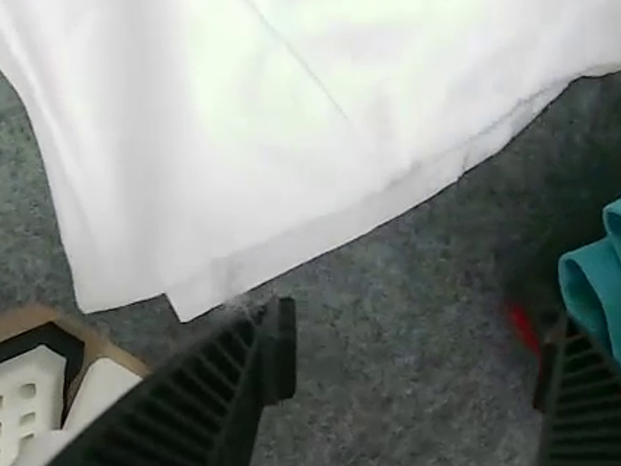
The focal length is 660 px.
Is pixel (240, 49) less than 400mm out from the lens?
Yes.
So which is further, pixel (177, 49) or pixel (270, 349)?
Pixel (177, 49).
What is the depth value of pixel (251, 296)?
224mm.
